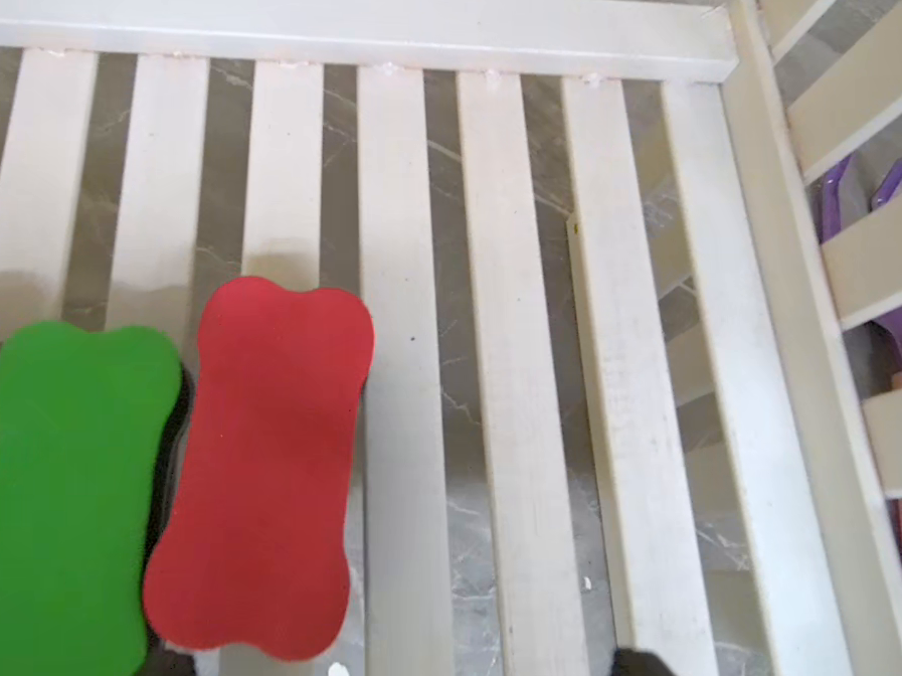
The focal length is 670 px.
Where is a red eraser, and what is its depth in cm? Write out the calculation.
Location: (249, 558)
Edge pixels: (184, 457), (348, 483)
Size in the image = sqrt((348 - 184)^2 + (483 - 457)^2) = 166 px
Actual size: about 3.3 cm
Distance = focal length * actual size / size in the image = 670 * 3.3 / 166 = 13.3 cm
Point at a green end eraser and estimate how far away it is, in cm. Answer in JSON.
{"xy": [41, 630], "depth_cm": 12.1}
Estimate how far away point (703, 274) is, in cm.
18.7
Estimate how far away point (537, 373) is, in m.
0.170
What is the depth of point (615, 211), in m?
0.190
